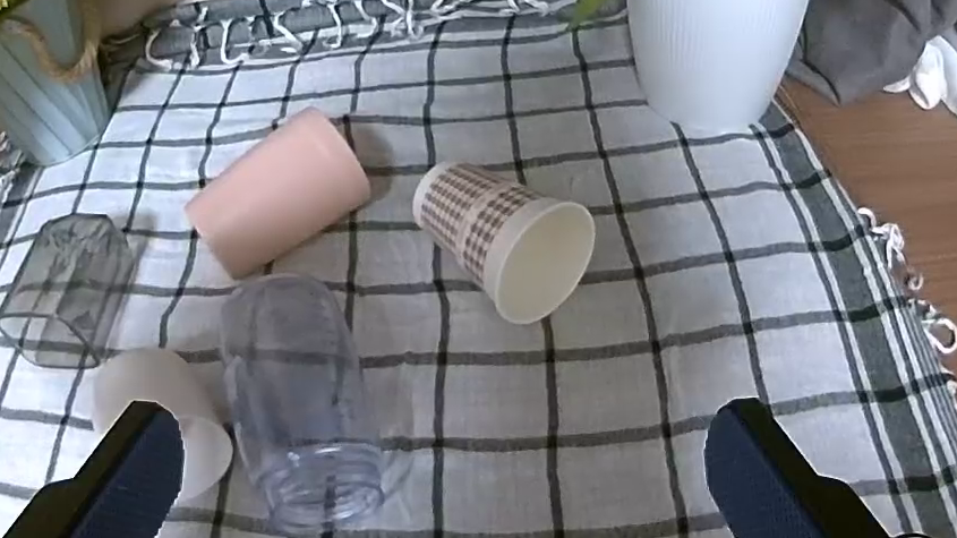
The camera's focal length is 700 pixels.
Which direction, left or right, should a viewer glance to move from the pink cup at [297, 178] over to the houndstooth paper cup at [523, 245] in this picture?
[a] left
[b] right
b
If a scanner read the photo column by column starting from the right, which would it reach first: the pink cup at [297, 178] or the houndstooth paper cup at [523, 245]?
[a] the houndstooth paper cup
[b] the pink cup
a
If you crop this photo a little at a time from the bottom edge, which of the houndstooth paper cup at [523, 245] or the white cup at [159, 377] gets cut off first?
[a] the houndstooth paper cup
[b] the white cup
b
